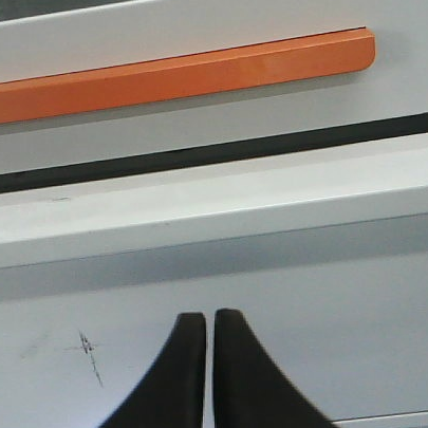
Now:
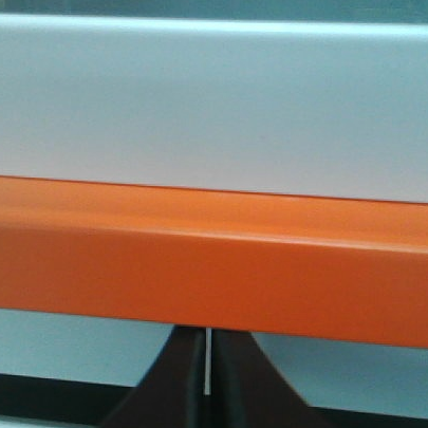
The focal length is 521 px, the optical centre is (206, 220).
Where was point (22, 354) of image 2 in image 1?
[68, 147]
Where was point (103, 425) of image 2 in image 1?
on the gripper
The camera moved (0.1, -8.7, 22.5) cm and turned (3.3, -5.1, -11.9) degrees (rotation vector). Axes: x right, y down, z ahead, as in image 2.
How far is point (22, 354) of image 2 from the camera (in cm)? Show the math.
In image 1: (68, 147)
Lens distortion: small
Corrected for the turn = (68, 147) rotated by (-3.3, 5.1, 11.9) degrees = (132, 157)
Shift in y = 157 − 354 = -197 px
Pixels from centre = 157 − 220 = -63 px
Depth = (focal length × move down − pixels from centre × move ahead) / shift = (521 × (-8.7) − (-63) × 22.5) / (-197) = (-4532.7 − (-1417.5)) / (-197) = -3115.2 / (-197) = 15.8 cm
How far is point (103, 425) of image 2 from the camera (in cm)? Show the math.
In image 1: it moves with the camera, so can't triangulate
Estimated depth ≈ 7.4 cm
